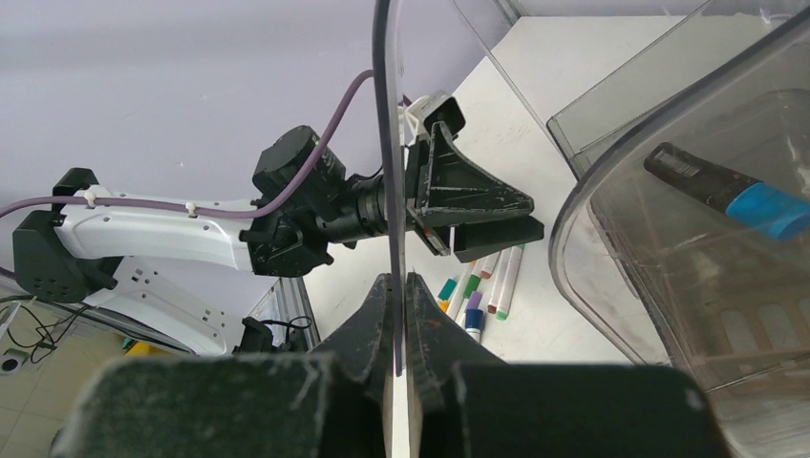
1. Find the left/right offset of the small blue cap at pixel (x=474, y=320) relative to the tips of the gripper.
8.2 cm to the right
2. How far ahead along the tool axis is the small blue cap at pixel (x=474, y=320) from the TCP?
14.9 cm
